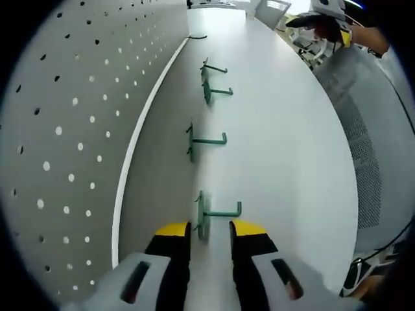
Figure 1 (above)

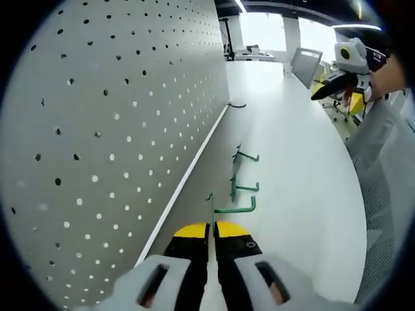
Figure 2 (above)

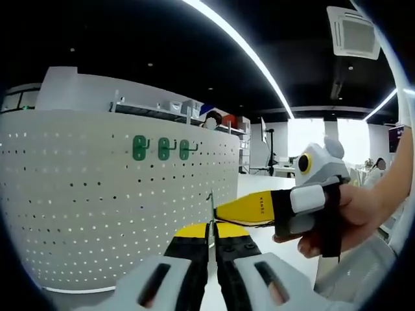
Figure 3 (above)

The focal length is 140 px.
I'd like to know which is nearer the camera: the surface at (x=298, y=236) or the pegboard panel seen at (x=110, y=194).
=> surface at (x=298, y=236)
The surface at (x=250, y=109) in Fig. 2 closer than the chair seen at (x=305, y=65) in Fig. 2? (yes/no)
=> Yes.
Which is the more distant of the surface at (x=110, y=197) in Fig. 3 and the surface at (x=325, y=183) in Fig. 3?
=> surface at (x=110, y=197) in Fig. 3
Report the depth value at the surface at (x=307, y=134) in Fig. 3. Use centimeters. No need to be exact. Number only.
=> 429
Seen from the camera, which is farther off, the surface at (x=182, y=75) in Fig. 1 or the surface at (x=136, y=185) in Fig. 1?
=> surface at (x=182, y=75) in Fig. 1
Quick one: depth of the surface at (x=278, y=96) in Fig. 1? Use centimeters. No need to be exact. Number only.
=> 19
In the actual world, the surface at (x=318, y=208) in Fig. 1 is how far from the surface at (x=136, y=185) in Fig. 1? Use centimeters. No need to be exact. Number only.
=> 22
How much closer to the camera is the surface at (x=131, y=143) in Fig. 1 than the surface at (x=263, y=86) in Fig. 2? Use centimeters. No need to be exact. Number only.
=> 39
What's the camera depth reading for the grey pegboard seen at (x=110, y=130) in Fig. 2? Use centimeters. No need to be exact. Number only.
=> 10
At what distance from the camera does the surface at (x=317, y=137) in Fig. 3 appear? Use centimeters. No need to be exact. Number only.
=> 403
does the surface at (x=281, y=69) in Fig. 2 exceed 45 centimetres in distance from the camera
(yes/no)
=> Yes.
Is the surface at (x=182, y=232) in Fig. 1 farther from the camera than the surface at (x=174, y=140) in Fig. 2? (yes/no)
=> No.
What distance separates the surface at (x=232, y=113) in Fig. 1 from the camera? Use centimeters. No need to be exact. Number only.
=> 17
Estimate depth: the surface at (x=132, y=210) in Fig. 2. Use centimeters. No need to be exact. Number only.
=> 13
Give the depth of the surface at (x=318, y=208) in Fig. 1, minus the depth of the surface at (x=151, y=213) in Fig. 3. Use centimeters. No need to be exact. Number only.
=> -12
